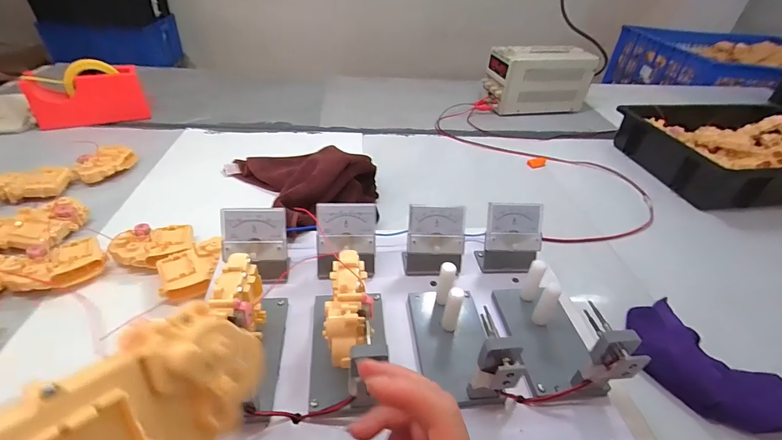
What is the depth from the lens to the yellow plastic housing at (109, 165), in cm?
65.2
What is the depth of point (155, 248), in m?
0.487
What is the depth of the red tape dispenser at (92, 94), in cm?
80.2
